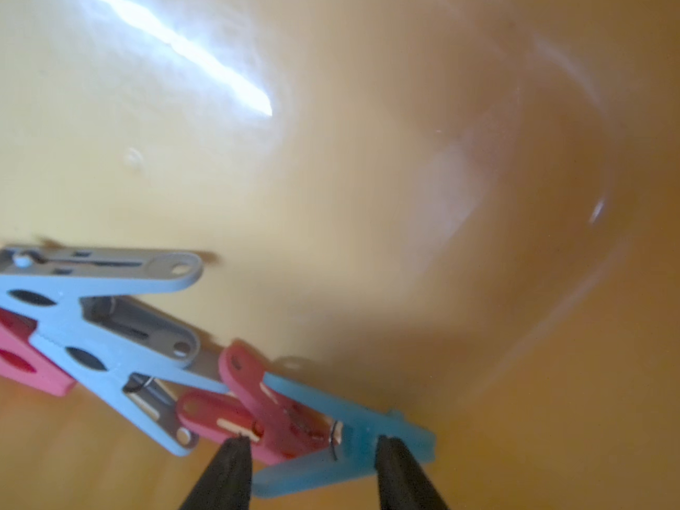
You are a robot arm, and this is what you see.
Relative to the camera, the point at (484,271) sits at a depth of 101 millimeters.
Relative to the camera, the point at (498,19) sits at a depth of 77 millimeters.
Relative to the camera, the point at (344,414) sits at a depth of 108 millimeters.
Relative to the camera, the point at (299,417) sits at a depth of 117 millimeters.
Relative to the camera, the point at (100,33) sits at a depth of 70 millimeters.
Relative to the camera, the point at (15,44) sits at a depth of 68 millimeters.
